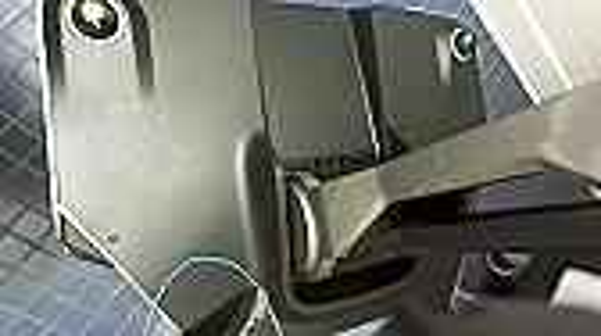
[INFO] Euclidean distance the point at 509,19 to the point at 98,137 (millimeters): 1077
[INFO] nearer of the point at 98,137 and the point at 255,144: point at 98,137
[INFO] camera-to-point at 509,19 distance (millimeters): 908
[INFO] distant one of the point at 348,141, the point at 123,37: point at 348,141
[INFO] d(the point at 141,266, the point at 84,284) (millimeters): 351
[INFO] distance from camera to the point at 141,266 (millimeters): 333
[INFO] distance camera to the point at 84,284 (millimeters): 582
